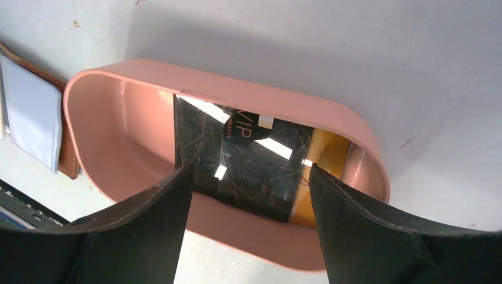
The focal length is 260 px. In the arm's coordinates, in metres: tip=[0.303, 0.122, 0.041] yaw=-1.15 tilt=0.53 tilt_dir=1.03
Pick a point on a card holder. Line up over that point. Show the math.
Card holder: at (32, 96)
Spot straight below the gripper: (258, 158)
Error right in the image ≈ -0.197 m
Error up in the image ≈ 0.022 m
Image right, in the arm's axes = (cos(yaw), sin(yaw)) = (cos(-1.15), sin(-1.15)) = (0.408, -0.913)
Image up, in the arm's axes = (-sin(yaw), cos(yaw)) = (0.913, 0.408)
Move = error right × image right + error up × image up = -0.197 × (0.408, -0.913) + 0.022 × (0.913, 0.408) = (-0.060, 0.189) m
Goal = tip + move = (0.303, 0.122) + (-0.060, 0.189) = (0.243, 0.311) m
Length of the move = √((-0.060)² + 0.189²) = 0.198 m
Lined up before the move (within 0.02 m)? 0.198 ≥ 0.02, so no
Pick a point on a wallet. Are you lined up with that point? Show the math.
Wallet: at (67, 164)
Spot straight below the gripper: (258, 158)
Error right in the image ≈ -0.195 m
Error up in the image ≈ -0.047 m
Image right, in the arm's axes = (cos(yaw), sin(yaw)) = (cos(-1.15), sin(-1.15)) = (0.408, -0.913)
Image up, in the arm's axes = (-sin(yaw), cos(yaw)) = (0.913, 0.408)
Move = error right × image right + error up × image up = -0.195 × (0.408, -0.913) + (-0.047) × (0.913, 0.408) = (-0.122, 0.159) m
Goal = tip + move = (0.303, 0.122) + (-0.122, 0.159) = (0.181, 0.281) m
Length of the move = √((-0.122)² + 0.159²) = 0.200 m
Lined up (within 0.02 m)? 0.200 ≥ 0.02, so no
